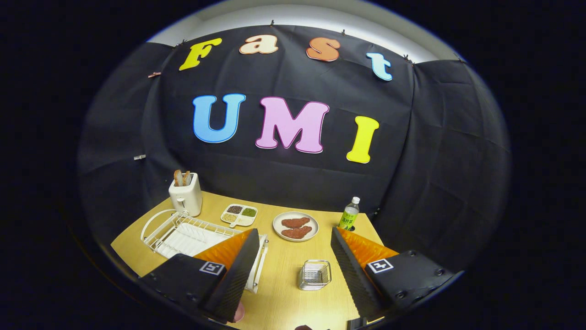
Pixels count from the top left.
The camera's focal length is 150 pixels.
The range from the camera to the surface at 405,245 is 65.2 cm.
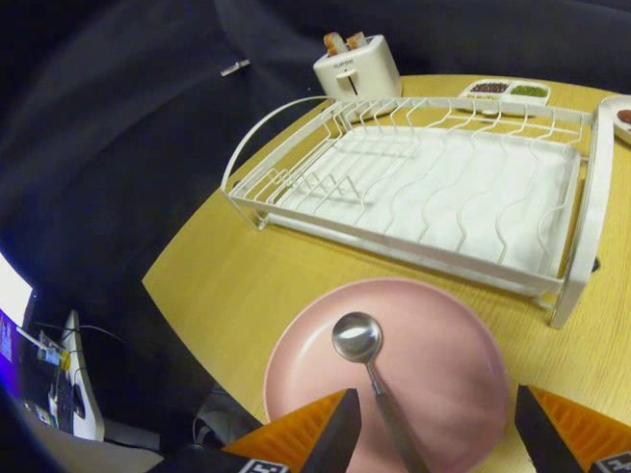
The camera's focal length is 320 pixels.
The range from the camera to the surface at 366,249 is 29.5 cm.
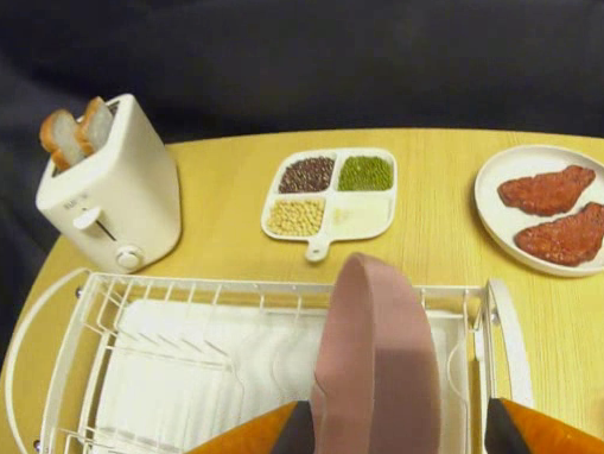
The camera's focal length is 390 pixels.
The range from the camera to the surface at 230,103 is 60.7 cm.
